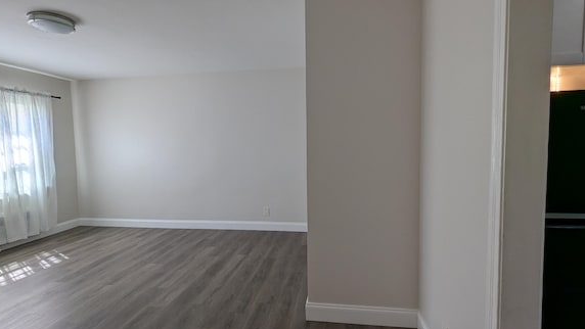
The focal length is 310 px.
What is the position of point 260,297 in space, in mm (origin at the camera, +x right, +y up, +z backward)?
(-283, -1166, -2692)

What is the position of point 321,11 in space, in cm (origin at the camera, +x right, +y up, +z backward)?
(20, 106, -217)

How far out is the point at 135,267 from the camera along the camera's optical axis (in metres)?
3.41

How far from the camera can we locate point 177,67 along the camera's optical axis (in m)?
4.44

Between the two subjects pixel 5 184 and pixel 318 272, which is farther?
pixel 5 184

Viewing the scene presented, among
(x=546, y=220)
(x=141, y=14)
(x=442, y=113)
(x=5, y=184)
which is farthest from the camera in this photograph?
(x=5, y=184)

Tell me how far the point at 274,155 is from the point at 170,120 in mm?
1800

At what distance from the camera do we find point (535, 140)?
1053 millimetres

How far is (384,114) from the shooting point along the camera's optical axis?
215 cm

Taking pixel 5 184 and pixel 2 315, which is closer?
pixel 2 315

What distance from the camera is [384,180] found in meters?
2.17

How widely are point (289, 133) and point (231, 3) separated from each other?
8.05 ft

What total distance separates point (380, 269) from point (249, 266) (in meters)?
1.69

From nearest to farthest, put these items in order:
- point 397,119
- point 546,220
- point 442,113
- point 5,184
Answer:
1. point 546,220
2. point 442,113
3. point 397,119
4. point 5,184

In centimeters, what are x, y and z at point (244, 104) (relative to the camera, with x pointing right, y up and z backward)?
(-74, 93, -479)

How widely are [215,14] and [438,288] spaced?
2630mm

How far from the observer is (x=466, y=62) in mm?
1393

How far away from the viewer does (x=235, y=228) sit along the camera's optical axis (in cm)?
492

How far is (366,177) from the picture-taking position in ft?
7.18

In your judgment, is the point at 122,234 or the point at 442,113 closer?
the point at 442,113

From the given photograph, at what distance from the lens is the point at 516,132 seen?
106cm

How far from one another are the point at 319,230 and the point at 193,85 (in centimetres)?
360

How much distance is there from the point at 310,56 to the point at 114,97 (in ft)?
13.9
